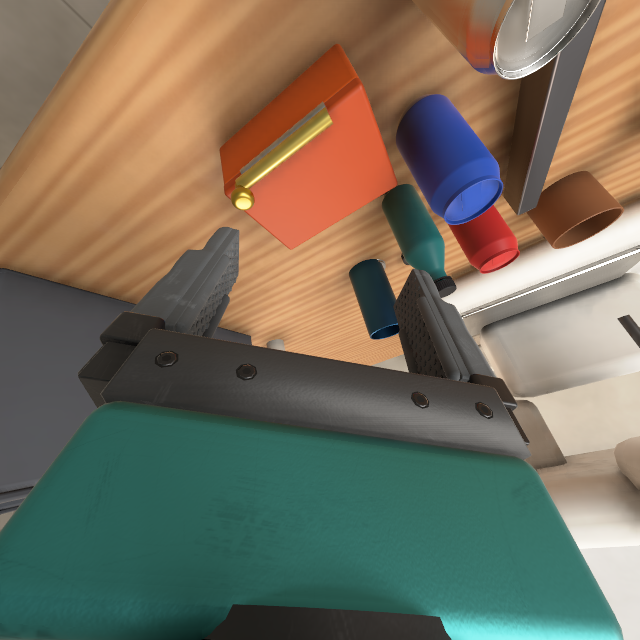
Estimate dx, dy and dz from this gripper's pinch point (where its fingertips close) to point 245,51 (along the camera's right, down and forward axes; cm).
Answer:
(-5.2, -15.3, 2.7)

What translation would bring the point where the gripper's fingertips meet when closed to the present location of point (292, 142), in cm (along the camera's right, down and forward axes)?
(-2.0, -8.6, 1.8)

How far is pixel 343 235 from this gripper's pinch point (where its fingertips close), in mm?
237

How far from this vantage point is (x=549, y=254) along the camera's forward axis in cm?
49.1

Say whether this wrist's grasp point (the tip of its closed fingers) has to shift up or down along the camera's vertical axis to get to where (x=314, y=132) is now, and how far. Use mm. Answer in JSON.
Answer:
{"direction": "up", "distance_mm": 89}

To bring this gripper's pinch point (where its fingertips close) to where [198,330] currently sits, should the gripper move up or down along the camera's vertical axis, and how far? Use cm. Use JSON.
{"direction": "down", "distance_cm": 3.2}

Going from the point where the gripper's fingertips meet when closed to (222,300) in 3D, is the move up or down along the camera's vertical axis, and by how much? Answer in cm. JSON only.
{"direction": "down", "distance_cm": 1.8}

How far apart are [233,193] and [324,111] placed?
0.248ft

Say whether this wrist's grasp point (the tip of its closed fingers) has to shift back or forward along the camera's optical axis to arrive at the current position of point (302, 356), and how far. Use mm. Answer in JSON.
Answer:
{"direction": "back", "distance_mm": 82}

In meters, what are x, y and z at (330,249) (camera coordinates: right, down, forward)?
(0.015, -0.104, 0.390)

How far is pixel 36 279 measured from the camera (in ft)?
0.989

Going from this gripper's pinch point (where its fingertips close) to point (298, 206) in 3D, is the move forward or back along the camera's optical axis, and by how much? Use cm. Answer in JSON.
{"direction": "forward", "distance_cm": 7.8}

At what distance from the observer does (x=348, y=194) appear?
23.0 centimetres

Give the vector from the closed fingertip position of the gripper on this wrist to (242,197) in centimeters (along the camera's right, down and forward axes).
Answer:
(-5.5, -5.5, 2.8)

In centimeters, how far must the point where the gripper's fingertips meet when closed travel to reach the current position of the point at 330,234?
22.8

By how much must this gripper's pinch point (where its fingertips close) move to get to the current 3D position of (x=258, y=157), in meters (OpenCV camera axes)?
(-0.044, -0.084, 0.030)

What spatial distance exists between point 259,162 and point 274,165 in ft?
0.034

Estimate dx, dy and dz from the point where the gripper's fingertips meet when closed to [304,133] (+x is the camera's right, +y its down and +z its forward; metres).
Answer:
(-0.012, -0.089, 0.014)

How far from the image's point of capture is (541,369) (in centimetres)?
64.0
